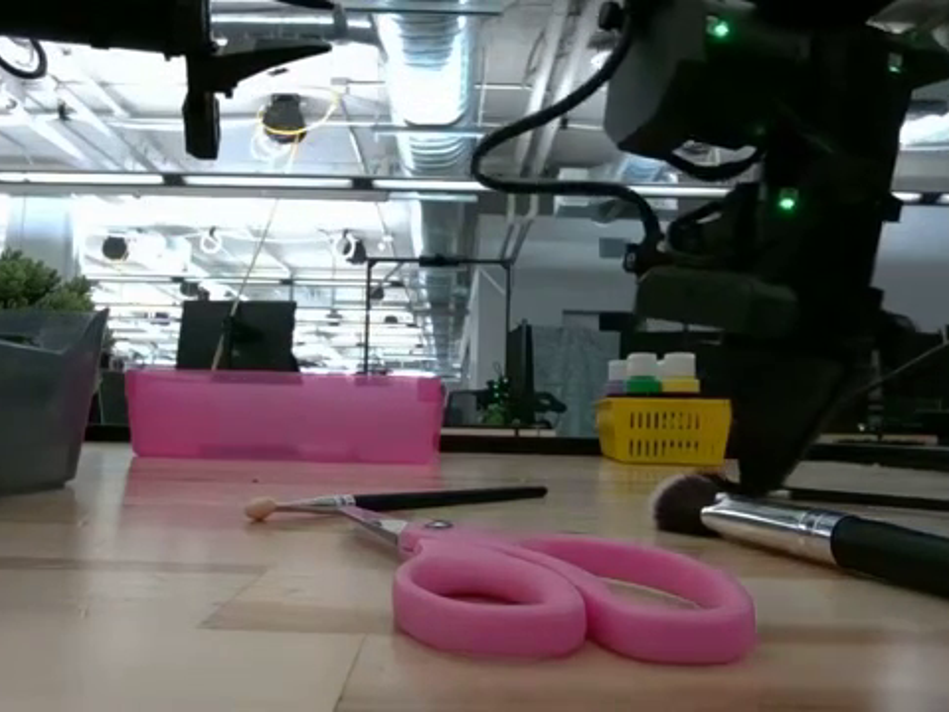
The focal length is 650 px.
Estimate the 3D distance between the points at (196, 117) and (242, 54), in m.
0.051
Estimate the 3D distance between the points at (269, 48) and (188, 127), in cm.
7.5
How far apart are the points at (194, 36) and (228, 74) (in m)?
0.029
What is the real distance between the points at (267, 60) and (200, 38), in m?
0.046
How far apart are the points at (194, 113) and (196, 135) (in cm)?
1.5
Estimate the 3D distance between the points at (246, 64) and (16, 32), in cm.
13.3
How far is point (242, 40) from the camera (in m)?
0.437
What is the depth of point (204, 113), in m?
0.428
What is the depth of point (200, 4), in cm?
41.2
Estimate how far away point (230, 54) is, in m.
0.412
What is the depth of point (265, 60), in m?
0.425
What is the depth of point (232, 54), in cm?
41.2
